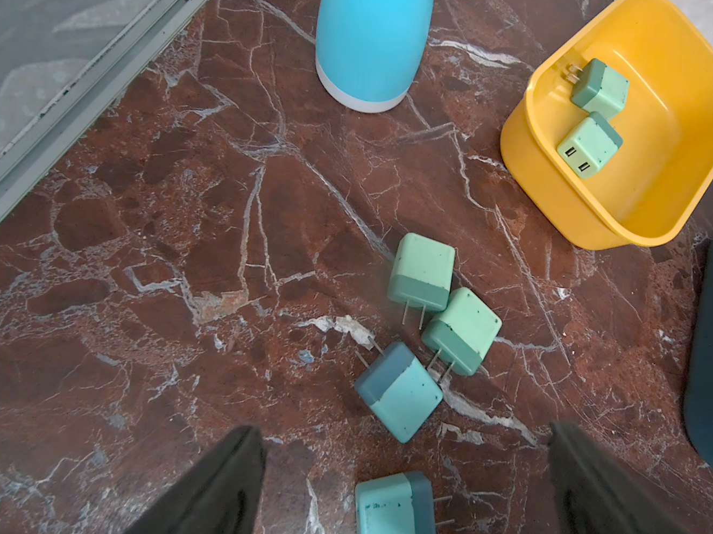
Quick check: width of the sage green plug near (422, 268)?
A: 1.7 inches
B: 1.0 inches
C: 0.4 inches
D: 0.6 inches
A
Does the teal plug near (461, 330) measure less than 1.1 inches from side to side?
A: Yes
B: No
B
Which one's further back, the yellow bin or the teal plug near (461, 330)?
A: the teal plug
B: the yellow bin
B
